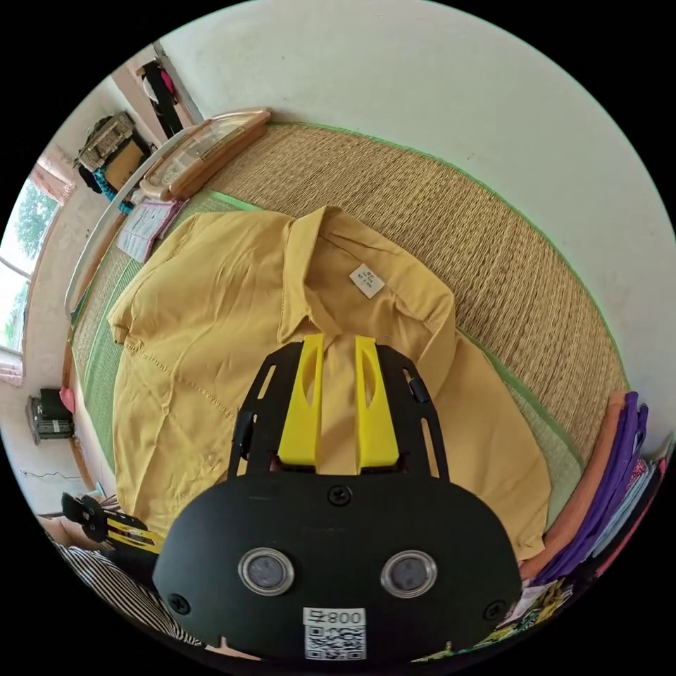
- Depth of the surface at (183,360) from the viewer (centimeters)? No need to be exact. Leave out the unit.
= 26
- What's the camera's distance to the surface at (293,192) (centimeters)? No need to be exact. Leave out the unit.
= 30
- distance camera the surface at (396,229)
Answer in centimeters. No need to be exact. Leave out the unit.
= 27
